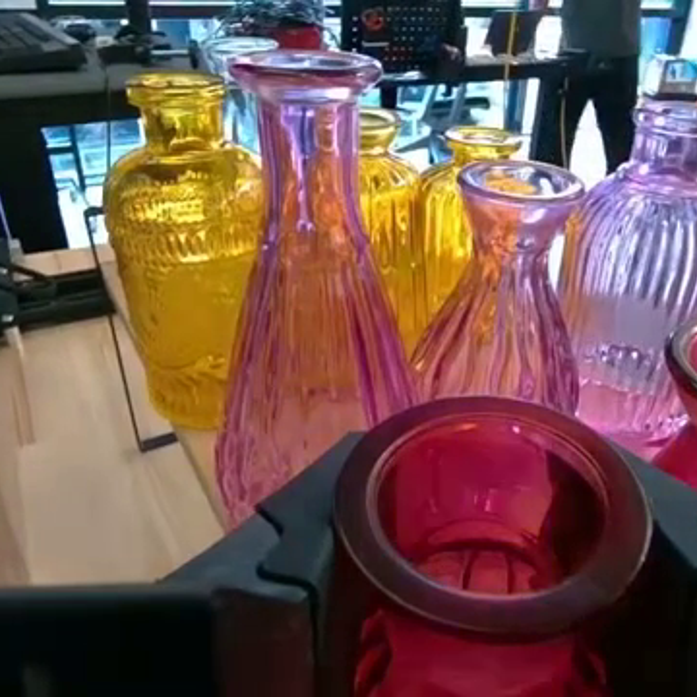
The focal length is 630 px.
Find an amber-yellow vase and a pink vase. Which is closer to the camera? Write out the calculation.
Amber-yellow vase: at (184, 186), depth ≈ 21.9 cm
Pink vase: at (322, 370), depth ≈ 16.8 cm
Depths: 16.8 < 21.9
Closer: pink vase
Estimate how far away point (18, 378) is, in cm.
52.1
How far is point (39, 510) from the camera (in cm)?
40.1
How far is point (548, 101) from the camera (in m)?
3.116
